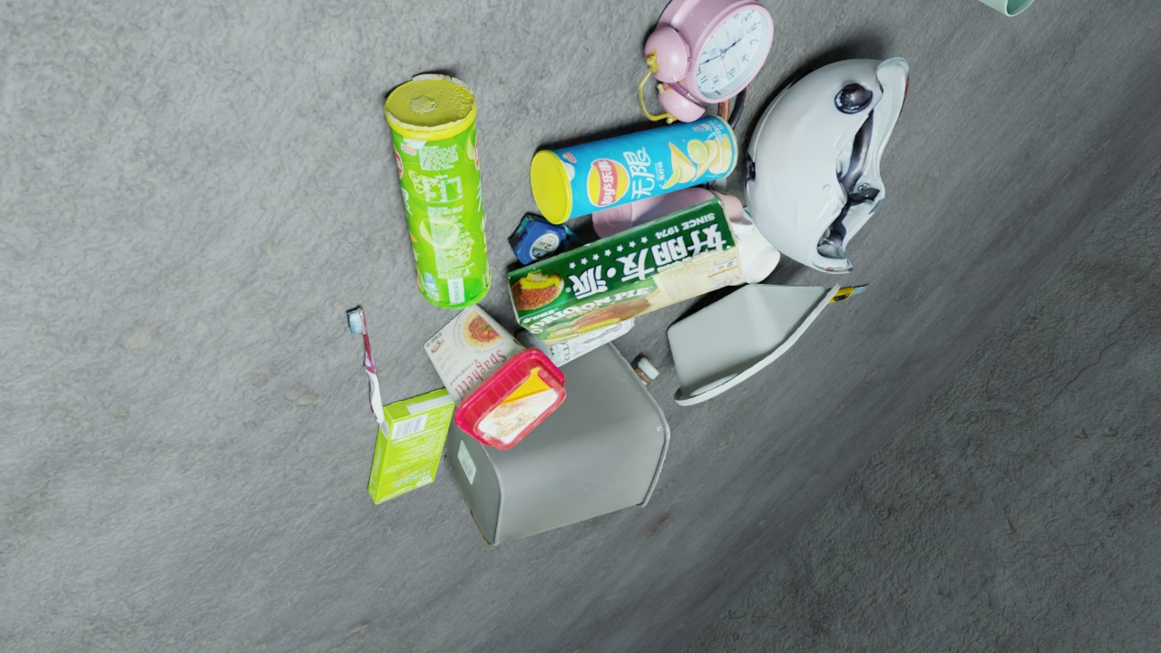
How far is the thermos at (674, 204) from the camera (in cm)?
94.9
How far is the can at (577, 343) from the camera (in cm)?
101.8
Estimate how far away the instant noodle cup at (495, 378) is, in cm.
90.2
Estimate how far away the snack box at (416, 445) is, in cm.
99.8
